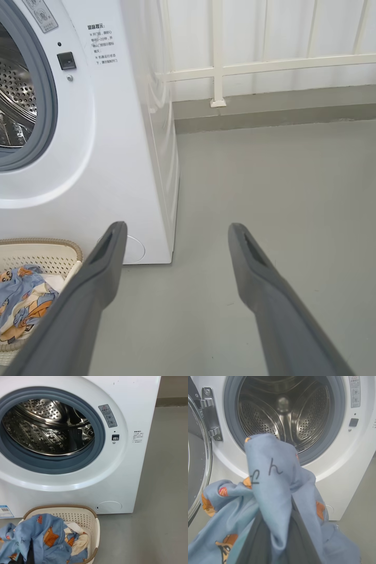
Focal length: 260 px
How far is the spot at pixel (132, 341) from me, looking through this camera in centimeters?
47.0 cm
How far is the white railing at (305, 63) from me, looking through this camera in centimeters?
107.2 cm
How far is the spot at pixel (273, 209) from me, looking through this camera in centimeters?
72.4 cm
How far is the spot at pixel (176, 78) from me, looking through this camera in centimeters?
108.8 cm
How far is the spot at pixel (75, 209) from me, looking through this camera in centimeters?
48.2 cm
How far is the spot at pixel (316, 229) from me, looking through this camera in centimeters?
65.3 cm
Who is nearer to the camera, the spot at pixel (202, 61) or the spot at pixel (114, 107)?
the spot at pixel (114, 107)
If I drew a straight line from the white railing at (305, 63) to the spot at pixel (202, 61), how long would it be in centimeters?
42.1 cm
